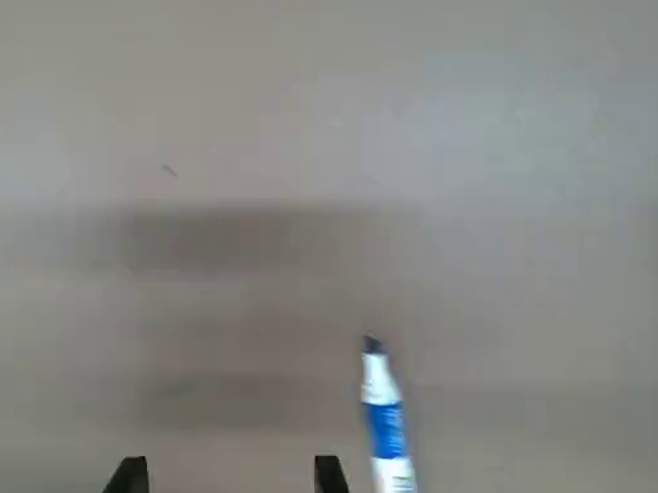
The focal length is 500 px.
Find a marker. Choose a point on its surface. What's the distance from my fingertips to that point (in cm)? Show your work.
Where the fingertips would meet: pixel (233, 473), depth: about 15.6 cm
Marker: pixel (387, 432), depth: about 24.3 cm
Forward = object depth - fingertip depth = 24.3 - 15.6 = 8.7 cm
Right of the fingertips: about 7.1 cm
Down from the fingertips: about 1.1 cm
Straight-line distance = sqrt(forward^2 + right^2 + down^2) = sqrt(8.7^2 + 7.1^2 + 1.1^2) = 11.3 cm
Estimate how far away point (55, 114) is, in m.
0.24
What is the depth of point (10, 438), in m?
0.29
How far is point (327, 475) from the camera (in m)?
0.13
